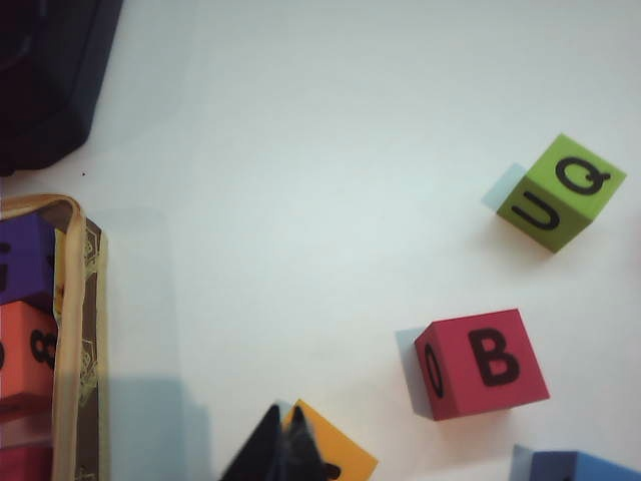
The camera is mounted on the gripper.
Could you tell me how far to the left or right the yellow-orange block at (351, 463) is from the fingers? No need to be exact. right 19 mm
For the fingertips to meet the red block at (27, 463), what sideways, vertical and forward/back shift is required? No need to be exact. left 134 mm, then down 116 mm, then forward 70 mm
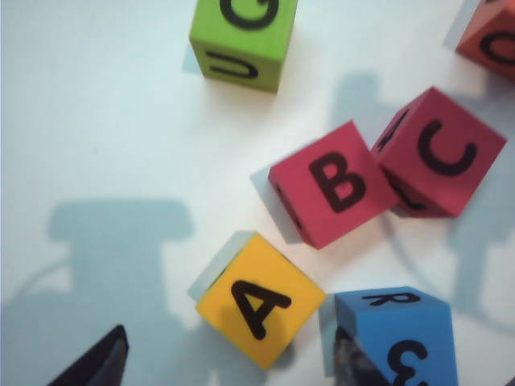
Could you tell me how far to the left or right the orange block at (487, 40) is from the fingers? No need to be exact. right 145 mm
